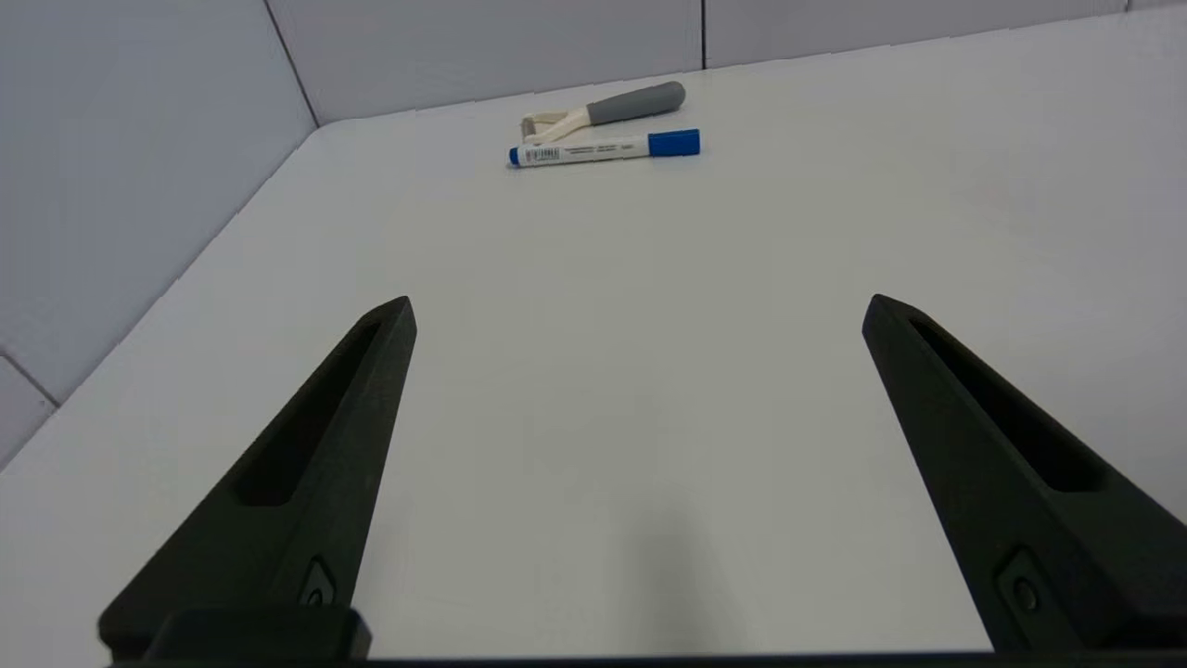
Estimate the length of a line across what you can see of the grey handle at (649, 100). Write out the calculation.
Physical size ≈ 8.5 cm
Edges: (588, 116), (685, 92)
Size in the image = √((685 - 588)² + (116 - 92)²) = 100 px
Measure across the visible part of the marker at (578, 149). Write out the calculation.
Physical size ≈ 14.6 cm
Edges: (509, 155), (699, 141)
Size in the image = √((699 - 509)² + (155 - 141)²) = 191 px
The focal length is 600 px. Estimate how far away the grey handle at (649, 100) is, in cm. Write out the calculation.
Depth = focal length × physical size / size in the image = 600 × 8.5 / 100 = 51.0 cm
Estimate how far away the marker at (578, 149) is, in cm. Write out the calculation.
Depth = focal length × physical size / size in the image = 600 × 14.6 / 191 = 45.9 cm
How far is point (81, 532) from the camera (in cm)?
24.8
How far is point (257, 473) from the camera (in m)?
0.080
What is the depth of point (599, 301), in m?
0.325
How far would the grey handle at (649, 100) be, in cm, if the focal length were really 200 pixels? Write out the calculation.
Depth = focal length × physical size / size in the image = 200 × 8.5 / 100 = 17.0 cm
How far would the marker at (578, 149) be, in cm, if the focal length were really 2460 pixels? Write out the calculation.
Depth = focal length × physical size / size in the image = 2460 × 14.6 / 191 = 188.0 cm
